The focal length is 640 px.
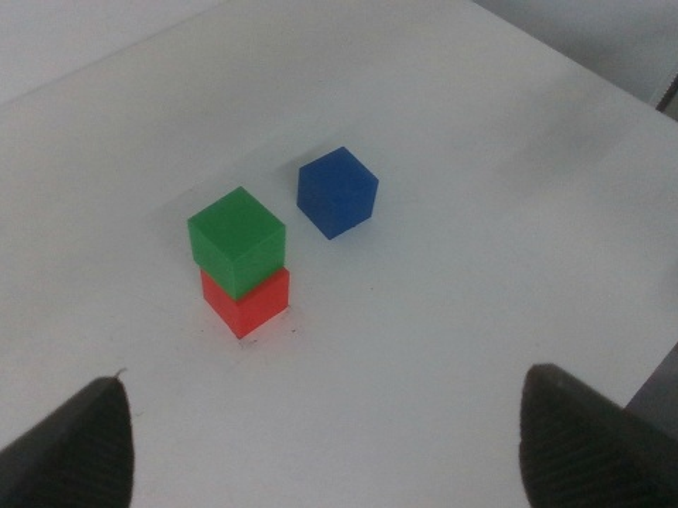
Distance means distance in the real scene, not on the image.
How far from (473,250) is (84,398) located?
0.491 meters

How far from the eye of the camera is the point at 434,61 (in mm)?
704

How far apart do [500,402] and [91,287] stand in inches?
13.32

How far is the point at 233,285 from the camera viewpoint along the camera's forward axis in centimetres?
45.2

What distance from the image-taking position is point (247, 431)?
0.461 meters

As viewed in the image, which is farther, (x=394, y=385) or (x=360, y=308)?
(x=360, y=308)

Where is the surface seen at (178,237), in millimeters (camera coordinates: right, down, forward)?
(-140, -14, 553)

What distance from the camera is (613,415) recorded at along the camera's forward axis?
0.096 m

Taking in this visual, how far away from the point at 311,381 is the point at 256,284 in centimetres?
8.6

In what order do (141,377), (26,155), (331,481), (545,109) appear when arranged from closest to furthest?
1. (331,481)
2. (141,377)
3. (26,155)
4. (545,109)

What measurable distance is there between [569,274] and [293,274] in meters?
0.237

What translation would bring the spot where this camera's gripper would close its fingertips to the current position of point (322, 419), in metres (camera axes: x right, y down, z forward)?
(-0.011, 0.093, 0.351)

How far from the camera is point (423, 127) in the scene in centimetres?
64.7

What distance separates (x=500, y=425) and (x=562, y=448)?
39.6cm

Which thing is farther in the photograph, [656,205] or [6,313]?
[656,205]

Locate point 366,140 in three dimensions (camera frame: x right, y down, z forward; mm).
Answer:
(27, -112, 633)

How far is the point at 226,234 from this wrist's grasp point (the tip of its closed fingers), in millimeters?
331

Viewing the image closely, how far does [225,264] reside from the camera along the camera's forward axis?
0.438 metres

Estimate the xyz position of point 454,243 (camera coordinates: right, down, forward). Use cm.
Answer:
(10.1, -0.9, 56.9)

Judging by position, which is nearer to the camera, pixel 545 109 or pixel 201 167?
pixel 201 167

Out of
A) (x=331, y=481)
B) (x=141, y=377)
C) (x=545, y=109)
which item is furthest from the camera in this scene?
(x=545, y=109)

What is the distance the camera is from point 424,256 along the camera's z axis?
1.833ft

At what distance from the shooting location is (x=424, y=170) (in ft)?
2.018

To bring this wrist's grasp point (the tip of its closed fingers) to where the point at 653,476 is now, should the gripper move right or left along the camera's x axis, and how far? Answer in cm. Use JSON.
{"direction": "right", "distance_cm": 4.0}

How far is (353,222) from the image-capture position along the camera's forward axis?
0.565 metres

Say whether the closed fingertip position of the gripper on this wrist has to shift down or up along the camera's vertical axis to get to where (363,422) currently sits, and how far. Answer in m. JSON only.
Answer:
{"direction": "down", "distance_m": 0.095}

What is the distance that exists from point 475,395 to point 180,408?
22.1cm
